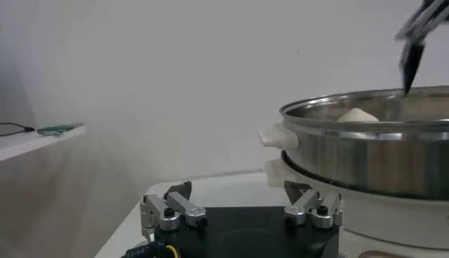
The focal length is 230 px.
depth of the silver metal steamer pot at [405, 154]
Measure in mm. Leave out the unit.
206
